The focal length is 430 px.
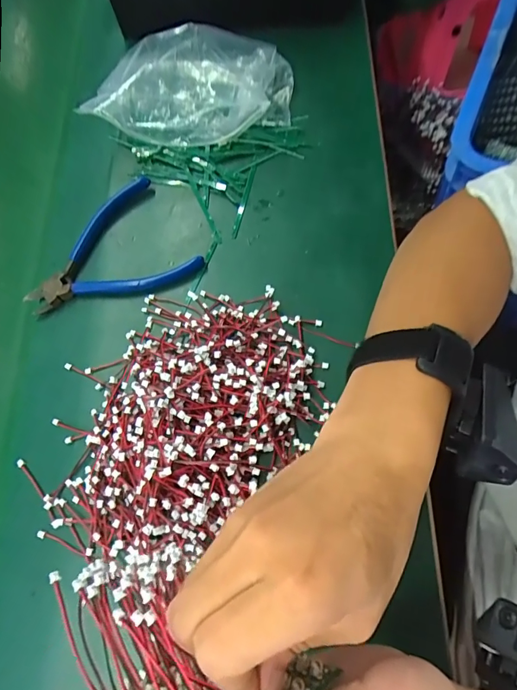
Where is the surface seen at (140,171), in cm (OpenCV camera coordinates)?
(-11.0, -16.2, 40.2)

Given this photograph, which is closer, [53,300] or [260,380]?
[260,380]

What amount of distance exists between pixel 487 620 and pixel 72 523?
265 mm

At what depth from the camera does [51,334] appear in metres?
0.350

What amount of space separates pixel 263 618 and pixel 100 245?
1.048 feet

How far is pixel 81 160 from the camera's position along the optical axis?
0.420 metres

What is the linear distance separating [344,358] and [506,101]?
1.712 feet

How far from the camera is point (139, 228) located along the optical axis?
38.1cm

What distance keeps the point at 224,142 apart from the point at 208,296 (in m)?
0.149

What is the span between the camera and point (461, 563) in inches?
15.20

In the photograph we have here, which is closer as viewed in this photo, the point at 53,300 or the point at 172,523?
the point at 172,523

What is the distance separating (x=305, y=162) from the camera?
0.392 m

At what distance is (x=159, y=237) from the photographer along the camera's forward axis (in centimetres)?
37.9

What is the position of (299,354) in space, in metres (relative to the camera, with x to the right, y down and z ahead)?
(0.030, 0.007, 0.316)

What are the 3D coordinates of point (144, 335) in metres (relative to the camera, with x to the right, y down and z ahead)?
(-0.091, -0.008, 0.342)

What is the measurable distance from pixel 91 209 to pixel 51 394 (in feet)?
0.617

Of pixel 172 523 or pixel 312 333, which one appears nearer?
pixel 172 523

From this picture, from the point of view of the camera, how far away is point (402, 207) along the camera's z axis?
2.583 ft

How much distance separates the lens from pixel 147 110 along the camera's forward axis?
404 mm

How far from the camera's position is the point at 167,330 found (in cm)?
34.0

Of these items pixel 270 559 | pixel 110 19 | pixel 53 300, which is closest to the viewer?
pixel 270 559

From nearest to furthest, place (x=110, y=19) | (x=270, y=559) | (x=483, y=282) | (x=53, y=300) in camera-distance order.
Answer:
(x=270, y=559)
(x=483, y=282)
(x=53, y=300)
(x=110, y=19)

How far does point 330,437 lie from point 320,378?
0.342 feet
